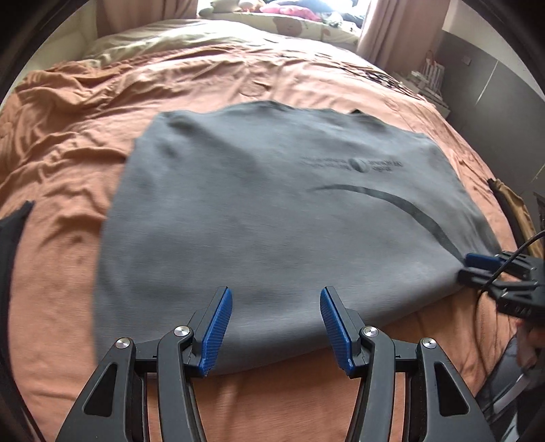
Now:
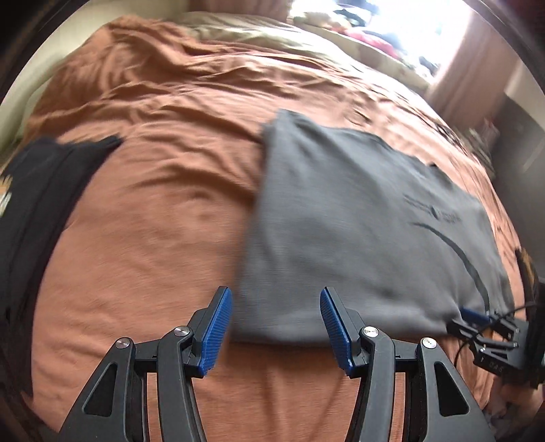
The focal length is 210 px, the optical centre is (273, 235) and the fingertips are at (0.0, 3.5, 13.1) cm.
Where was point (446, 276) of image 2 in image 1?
[380, 242]
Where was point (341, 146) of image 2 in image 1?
[216, 129]
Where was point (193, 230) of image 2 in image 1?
[71, 276]
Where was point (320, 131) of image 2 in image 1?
[193, 121]
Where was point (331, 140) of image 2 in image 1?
[204, 126]
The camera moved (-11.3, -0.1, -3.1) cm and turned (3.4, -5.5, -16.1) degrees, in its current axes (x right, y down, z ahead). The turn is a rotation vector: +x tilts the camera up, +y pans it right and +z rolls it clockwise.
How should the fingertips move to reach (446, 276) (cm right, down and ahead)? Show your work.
Match in image 1: (380, 242)
Lens distortion: too large to triangulate
Depth by eye: about 20.0 cm
Right of the camera: about 22.5 cm
Down from the camera: about 5.4 cm
Offset = (right, down, depth) - fingertips = (22.5, 5.4, 20.0) - (0.0, 3.5, 13.1) = (22.5, 1.9, 6.9) cm
Is that point where the fingertips would close? no
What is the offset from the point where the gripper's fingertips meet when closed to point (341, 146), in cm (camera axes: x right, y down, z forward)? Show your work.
Match in image 1: (216, 129)
Lens distortion: too large to triangulate
Depth by eye: about 28.1 cm
Right of the camera: about 10.2 cm
Down from the camera: about -13.3 cm
Offset = (right, down, depth) - fingertips = (10.2, -13.3, 28.1) - (0.0, 3.5, 13.1) = (10.2, -16.8, 15.0) cm
Is that point where the fingertips would close? no
